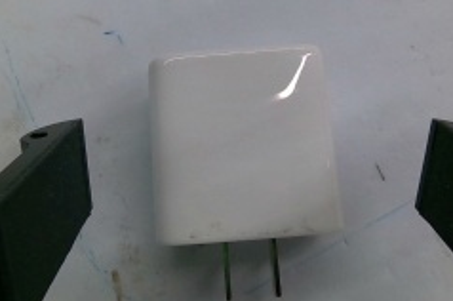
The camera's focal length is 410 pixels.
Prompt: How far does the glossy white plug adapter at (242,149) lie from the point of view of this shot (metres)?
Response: Roughly 0.102 metres from the viewpoint.

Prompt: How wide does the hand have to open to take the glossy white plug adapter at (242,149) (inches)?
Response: I'd estimate 1.8 inches.

